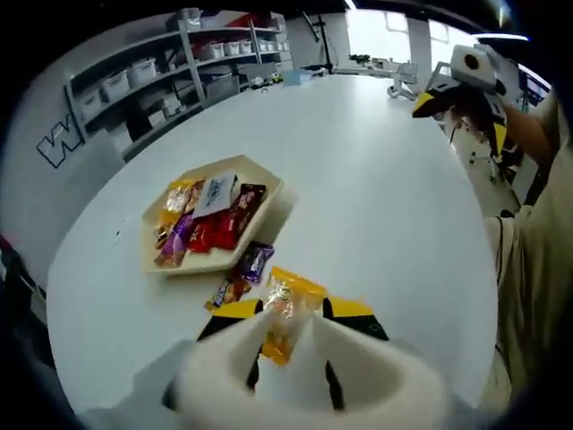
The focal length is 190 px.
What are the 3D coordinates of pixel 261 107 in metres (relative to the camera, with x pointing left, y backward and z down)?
(0.112, -0.647, -0.426)

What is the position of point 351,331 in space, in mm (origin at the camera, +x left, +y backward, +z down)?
(-25, -66, 48)

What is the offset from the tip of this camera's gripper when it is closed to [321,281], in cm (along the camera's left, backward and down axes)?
(-3.0, -3.6, 0.8)

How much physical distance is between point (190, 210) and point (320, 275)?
0.179 meters

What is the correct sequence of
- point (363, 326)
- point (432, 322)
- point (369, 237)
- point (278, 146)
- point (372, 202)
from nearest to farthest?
point (363, 326), point (432, 322), point (369, 237), point (372, 202), point (278, 146)

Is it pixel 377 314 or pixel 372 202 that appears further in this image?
pixel 372 202

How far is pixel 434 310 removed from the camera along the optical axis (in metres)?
0.115

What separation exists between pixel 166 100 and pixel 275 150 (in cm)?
236.3

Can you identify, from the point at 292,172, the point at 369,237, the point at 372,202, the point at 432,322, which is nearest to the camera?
the point at 432,322

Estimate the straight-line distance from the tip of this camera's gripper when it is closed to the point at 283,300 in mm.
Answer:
32

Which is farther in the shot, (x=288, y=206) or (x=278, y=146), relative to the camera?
(x=278, y=146)

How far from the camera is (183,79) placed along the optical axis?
6.054 ft

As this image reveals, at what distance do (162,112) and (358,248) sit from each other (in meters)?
2.583

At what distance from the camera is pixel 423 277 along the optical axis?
139 mm

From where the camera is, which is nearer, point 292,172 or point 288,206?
point 288,206

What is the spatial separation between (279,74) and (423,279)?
1.624 m

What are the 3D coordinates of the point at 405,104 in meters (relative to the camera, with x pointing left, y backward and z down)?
(-0.431, -0.522, -0.420)

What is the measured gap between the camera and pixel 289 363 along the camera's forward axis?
4.48 inches

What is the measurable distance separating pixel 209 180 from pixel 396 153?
12.24 inches

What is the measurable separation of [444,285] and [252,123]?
56.8 centimetres

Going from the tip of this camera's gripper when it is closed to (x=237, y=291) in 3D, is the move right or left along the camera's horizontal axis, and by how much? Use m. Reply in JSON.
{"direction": "left", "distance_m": 0.045}

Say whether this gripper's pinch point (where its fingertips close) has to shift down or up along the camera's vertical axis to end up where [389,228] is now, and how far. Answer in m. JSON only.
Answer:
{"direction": "up", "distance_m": 0.037}

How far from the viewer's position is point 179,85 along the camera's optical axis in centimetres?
185.1

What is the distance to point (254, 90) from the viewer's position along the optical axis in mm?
1151

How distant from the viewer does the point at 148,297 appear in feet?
0.541

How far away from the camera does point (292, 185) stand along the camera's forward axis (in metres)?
0.259

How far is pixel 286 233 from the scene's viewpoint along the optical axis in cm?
20.4
